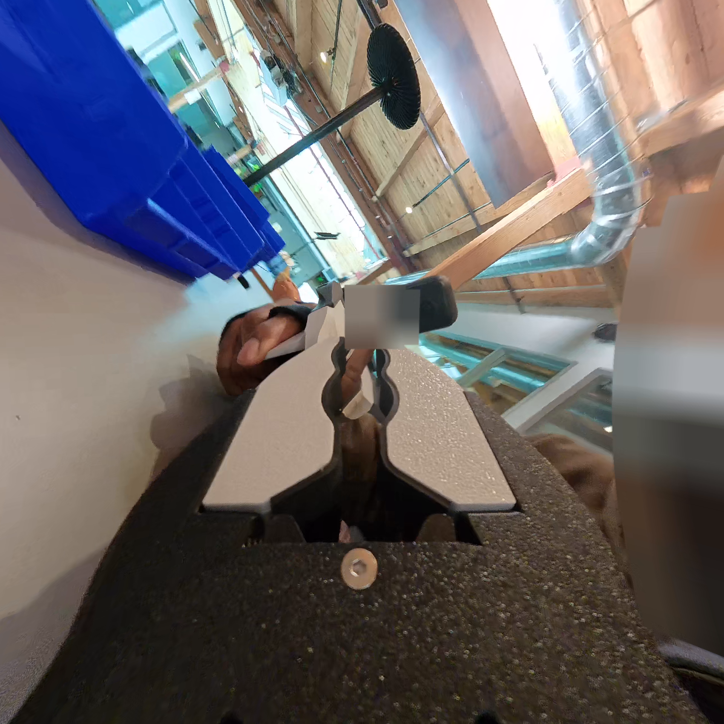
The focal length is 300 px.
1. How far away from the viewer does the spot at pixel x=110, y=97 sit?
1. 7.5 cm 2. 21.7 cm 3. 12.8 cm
2.
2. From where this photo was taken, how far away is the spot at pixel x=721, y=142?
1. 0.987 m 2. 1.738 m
2.
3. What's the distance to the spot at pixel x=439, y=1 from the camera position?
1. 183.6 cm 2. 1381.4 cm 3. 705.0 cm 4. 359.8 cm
1.
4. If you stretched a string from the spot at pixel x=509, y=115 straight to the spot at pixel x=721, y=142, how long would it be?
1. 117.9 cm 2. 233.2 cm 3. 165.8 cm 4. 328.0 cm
1.
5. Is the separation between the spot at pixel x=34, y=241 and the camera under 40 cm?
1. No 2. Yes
2.
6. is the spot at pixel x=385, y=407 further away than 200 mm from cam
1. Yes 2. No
2.
